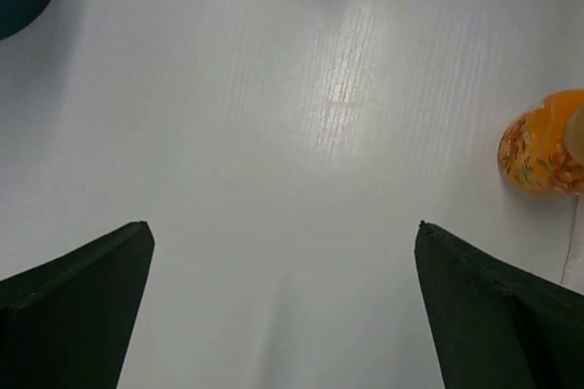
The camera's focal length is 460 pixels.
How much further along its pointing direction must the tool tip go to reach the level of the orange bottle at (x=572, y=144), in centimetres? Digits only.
8.9
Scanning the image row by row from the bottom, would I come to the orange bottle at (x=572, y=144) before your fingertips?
no
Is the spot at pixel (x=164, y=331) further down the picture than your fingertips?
yes
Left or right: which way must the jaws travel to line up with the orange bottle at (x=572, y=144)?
right
